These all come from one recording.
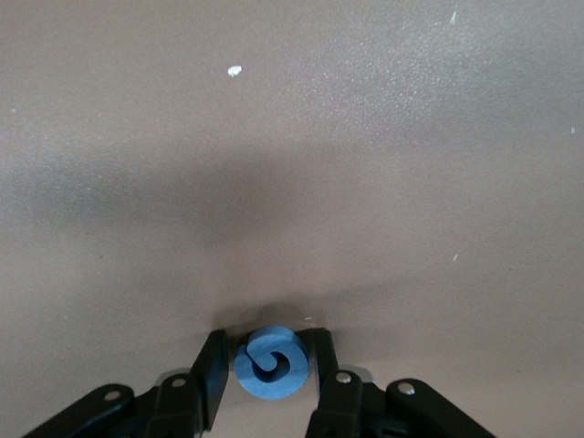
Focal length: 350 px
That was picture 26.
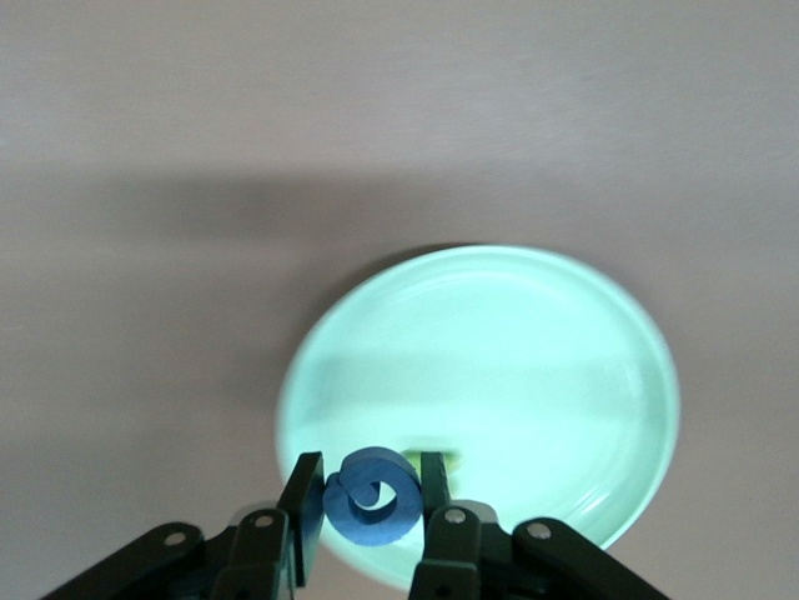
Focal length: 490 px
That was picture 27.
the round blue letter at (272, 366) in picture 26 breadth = 0.03 m.
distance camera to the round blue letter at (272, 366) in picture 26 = 0.15 m.
